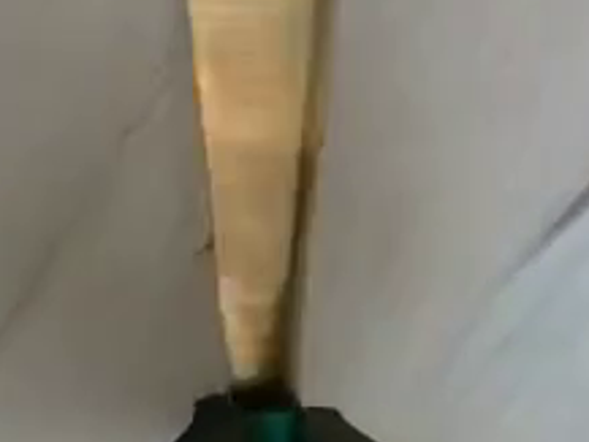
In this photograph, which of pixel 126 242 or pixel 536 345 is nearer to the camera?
pixel 126 242

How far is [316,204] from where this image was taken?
0.109m

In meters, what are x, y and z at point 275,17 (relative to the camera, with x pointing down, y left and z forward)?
(-0.023, 0.003, 0.102)

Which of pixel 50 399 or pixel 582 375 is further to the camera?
pixel 582 375

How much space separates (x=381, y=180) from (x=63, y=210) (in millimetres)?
39

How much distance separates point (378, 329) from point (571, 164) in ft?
0.106

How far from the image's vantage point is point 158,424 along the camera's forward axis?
109 mm

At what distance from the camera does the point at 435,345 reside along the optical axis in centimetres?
11.9

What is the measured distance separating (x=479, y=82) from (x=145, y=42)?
41 millimetres

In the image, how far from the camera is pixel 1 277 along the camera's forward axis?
3.90 inches

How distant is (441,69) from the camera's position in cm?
11.1

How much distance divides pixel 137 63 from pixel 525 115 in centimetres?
4.9

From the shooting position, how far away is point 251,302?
10.9cm

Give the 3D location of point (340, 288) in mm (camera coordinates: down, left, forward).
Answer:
(9, -5, 113)

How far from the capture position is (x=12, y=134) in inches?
3.79

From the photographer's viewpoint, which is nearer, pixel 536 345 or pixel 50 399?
pixel 50 399

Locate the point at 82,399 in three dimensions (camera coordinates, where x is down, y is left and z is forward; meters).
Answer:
(0.022, 0.026, 0.105)

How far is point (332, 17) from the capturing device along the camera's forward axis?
4.13 inches

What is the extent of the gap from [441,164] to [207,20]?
0.113 feet

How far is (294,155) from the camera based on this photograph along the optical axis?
4.21 inches

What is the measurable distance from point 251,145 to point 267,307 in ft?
0.067
